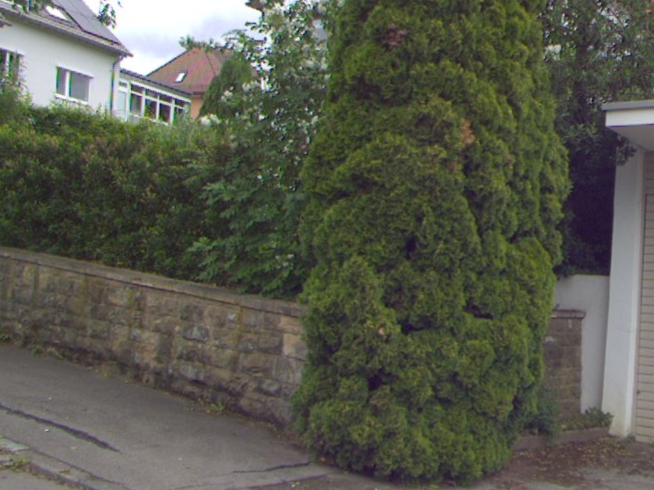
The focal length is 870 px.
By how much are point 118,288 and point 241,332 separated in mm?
1724

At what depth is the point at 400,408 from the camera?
19.6ft

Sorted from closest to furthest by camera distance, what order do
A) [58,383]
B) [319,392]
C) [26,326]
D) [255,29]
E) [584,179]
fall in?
[319,392], [255,29], [58,383], [584,179], [26,326]

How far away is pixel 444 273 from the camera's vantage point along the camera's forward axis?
6143mm

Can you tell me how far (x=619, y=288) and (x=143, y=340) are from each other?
4.70 meters

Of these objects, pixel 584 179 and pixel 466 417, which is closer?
pixel 466 417

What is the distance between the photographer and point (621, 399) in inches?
343

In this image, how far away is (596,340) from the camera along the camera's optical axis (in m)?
9.17

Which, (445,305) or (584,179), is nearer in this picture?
(445,305)

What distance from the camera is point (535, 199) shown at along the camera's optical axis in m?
6.48

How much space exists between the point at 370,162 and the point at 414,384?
1.48m

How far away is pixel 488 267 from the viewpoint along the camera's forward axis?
244 inches

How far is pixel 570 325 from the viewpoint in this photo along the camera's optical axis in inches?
358

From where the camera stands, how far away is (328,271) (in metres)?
6.14

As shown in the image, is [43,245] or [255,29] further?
[43,245]

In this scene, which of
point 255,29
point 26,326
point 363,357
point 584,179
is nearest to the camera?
point 363,357

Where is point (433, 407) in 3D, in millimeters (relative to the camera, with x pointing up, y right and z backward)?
(-1113, 753, -6126)

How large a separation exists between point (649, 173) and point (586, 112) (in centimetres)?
92

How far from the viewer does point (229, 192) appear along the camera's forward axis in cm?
766

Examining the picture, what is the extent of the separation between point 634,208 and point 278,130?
3833 mm

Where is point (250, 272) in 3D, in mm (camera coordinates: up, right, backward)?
(-224, -616, -7697)

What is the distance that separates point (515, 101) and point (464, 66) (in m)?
0.48

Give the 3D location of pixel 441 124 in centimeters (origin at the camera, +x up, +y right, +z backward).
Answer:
(79, 77, -589)
